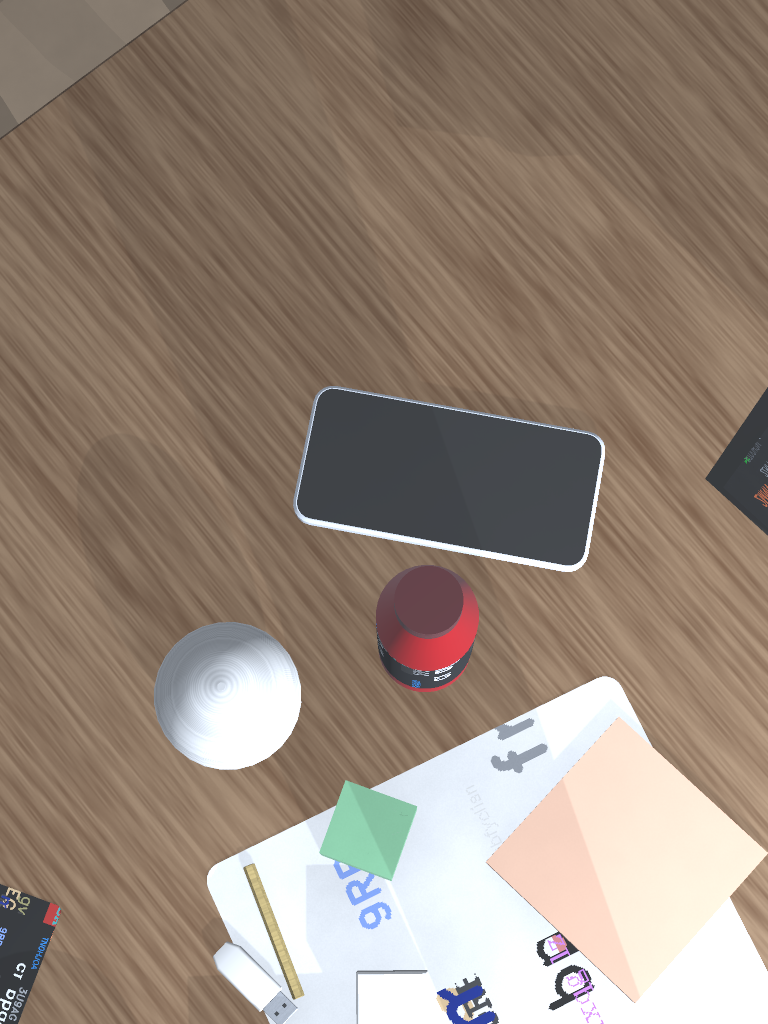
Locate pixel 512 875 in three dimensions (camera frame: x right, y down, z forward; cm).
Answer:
(6.2, 17.6, 91.9)

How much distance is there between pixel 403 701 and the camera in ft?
3.10

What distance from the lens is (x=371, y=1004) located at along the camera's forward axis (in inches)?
34.63

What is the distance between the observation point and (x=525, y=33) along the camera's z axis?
102.1 centimetres

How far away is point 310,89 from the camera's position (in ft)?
3.33

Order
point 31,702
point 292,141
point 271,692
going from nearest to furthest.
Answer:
1. point 271,692
2. point 31,702
3. point 292,141

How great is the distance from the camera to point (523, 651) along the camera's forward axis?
3.114ft

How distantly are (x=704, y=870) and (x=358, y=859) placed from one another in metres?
0.17

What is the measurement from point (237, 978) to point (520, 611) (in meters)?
0.23

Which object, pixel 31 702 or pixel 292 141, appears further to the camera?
pixel 292 141

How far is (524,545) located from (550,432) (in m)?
0.06

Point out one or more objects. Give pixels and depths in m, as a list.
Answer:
- ball (227, 695): 0.875 m
- plug (253, 982): 0.906 m

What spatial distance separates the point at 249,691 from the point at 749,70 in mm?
433

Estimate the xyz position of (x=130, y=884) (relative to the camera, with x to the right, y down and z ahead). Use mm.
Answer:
(-124, 182, 926)

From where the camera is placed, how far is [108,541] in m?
0.96

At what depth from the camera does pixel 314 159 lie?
1.01 m

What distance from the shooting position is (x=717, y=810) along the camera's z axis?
0.93 meters

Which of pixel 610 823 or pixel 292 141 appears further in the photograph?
pixel 292 141
